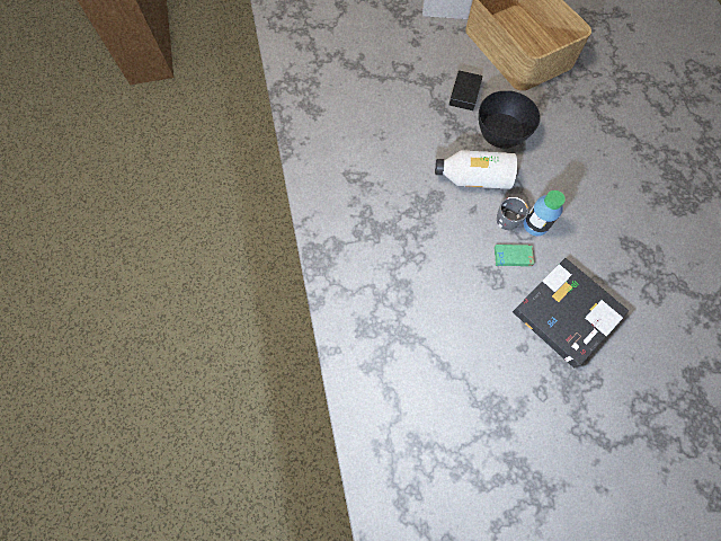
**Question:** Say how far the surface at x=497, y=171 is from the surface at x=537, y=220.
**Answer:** 11.3 centimetres

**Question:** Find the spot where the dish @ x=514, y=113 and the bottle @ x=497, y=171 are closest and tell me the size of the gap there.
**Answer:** 2.8 centimetres

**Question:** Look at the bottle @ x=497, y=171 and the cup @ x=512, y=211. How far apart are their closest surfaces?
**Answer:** 2.9 centimetres

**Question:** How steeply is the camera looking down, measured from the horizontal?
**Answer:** 68°

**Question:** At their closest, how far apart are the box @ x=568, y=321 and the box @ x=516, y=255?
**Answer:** 3.0 centimetres

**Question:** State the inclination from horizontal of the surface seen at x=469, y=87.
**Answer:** 0°

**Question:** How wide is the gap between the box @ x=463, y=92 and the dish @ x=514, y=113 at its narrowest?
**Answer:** 2.1 centimetres

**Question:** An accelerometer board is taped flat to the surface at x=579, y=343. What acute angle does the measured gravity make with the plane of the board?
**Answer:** 90°

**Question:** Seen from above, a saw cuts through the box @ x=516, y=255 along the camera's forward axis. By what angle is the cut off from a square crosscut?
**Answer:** 1°

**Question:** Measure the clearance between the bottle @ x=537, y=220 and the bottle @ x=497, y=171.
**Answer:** 5.4 centimetres

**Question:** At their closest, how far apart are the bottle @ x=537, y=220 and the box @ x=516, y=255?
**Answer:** 2.8 centimetres

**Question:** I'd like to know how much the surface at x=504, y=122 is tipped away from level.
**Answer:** 0°

